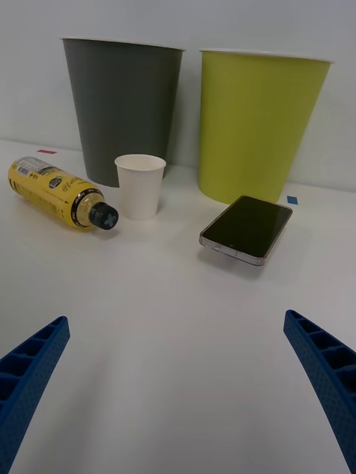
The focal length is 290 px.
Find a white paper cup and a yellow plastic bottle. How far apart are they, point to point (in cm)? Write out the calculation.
White paper cup: at (141, 185), depth ≈ 39.9 cm
Yellow plastic bottle: at (57, 192), depth ≈ 37.8 cm
Offset across the image ≈ 10.7 cm
Depth offset = 39.9 - 37.8 = 2.1 cm
Distance = √(offset across the image² + depth offset²) = √(10.7² + 2.1²) = 10.9 cm
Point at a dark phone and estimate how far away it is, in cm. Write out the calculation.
Location: (248, 229)
Opposite edges: (218, 215), (277, 239)
Size in the image = √((277 - 218)² + (239 - 215)²) = 64 px
Real size ≈ 8.1 cm
Depth = focal length · real size / size in the image = 290 · 8.1 / 64 = 36.7 cm
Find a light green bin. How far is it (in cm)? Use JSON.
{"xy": [256, 123], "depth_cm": 42.9}
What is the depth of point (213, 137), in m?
0.473
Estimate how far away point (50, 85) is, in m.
0.649
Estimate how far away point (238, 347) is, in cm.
25.4
